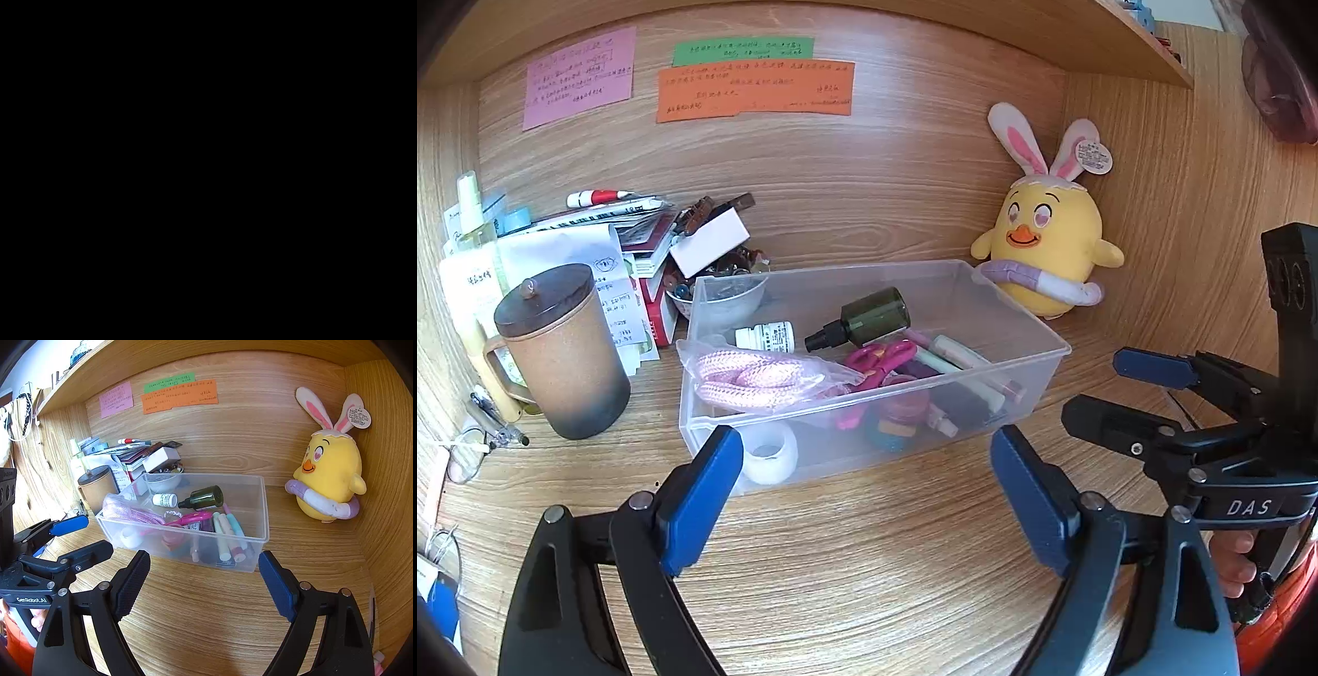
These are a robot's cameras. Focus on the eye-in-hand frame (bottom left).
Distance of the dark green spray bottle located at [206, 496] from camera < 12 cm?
No.
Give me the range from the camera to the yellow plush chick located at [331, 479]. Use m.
About 0.192 m.
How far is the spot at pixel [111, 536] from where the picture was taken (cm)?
About 24.8 cm.
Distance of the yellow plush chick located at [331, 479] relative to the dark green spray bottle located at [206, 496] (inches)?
About 8.8 in.
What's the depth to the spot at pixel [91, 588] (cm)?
About 19.5 cm.
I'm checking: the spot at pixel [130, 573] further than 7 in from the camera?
No.
